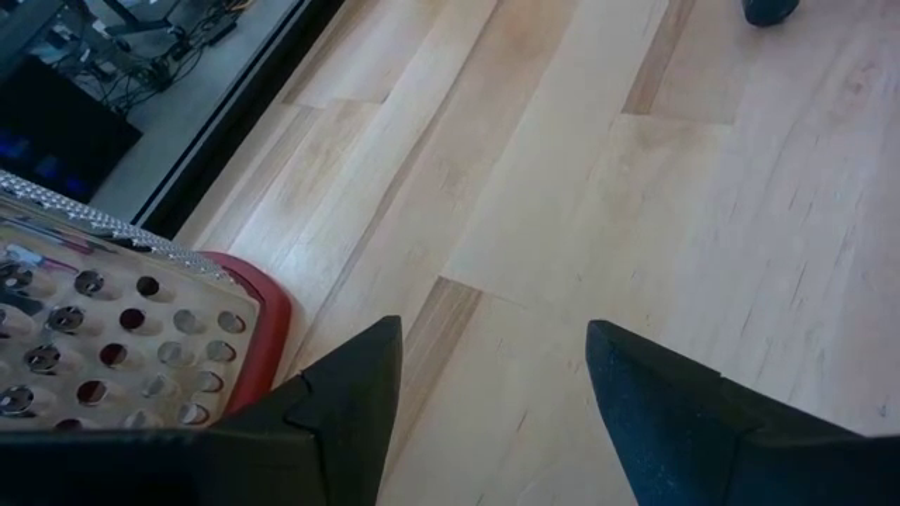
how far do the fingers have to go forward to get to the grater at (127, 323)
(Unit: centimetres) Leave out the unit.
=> 4.2
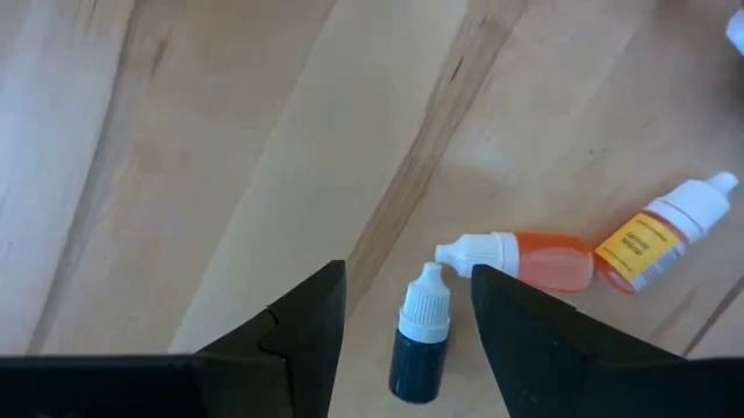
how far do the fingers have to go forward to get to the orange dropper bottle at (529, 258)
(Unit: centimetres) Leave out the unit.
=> 0.9
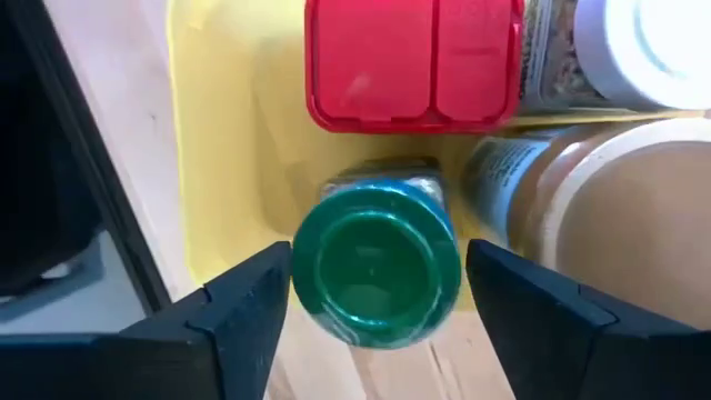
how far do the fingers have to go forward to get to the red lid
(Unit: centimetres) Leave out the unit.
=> 2.3
